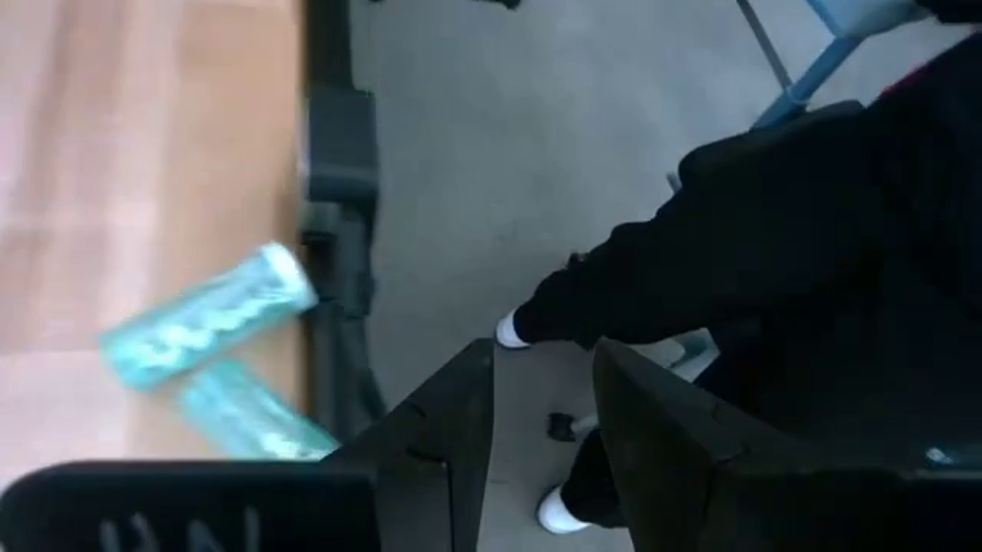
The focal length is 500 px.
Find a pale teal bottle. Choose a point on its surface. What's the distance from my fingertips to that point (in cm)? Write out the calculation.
Where the fingertips would meet: at (541, 368), depth ≈ 11.0 cm
Pale teal bottle: at (240, 304), depth ≈ 16.6 cm
Ahead = object depth - fingertip depth = 16.6 - 11.0 = 5.6 cm
Right of the fingertips ≈ -9.6 cm
Down from the fingertips ≈ -1.1 cm
Straight-line distance = √(ahead² + right² + down²) = √(5.6² + (-9.6)² + (-1.1)²) = 11.2 cm
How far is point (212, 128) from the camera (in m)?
0.217
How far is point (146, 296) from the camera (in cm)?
18.0
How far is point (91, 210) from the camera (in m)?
0.186
